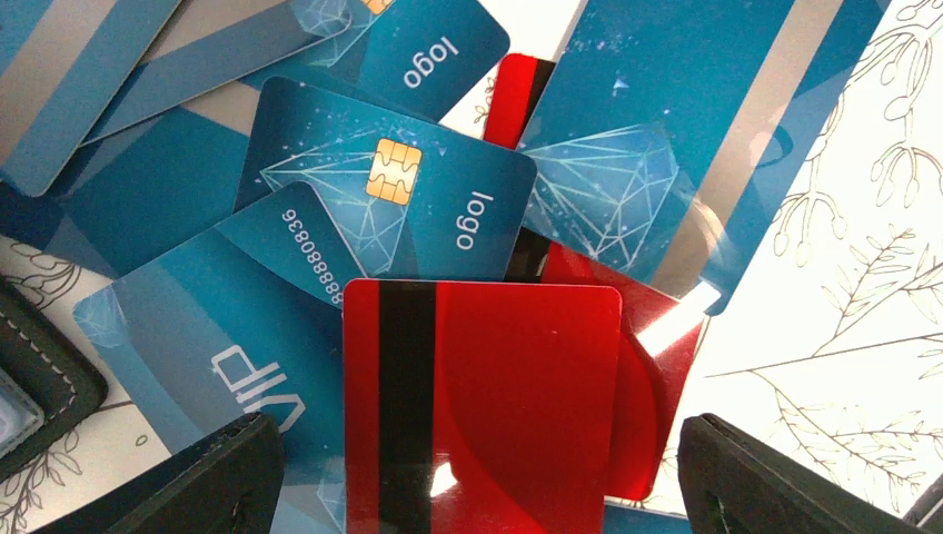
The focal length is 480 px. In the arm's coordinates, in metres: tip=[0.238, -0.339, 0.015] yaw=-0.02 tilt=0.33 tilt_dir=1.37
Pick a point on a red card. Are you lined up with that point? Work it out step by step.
Red card: at (490, 379)
Where the gripper would land: (482, 439)
Error right in the picture ≈ 0.002 m
Error up in the picture ≈ 0.012 m
Picture right, in the arm's axes = (cos(yaw), sin(yaw)) = (cos(-0.02), sin(-0.02)) = (1.000, -0.020)
Picture up, in the arm's axes = (-sin(yaw), cos(yaw)) = (0.020, 1.000)
Move = error right × picture right + error up × picture up = 0.002 × (1.000, -0.020) + 0.012 × (0.020, 1.000) = (0.002, 0.012) m
New position = tip + move = (0.238, -0.339) + (0.002, 0.012) = (0.240, -0.327) m
Length of the move = √(0.002² + 0.012²) = 0.012 m
Lined up (within 0.02 m)? 0.012 < 0.02, so yes
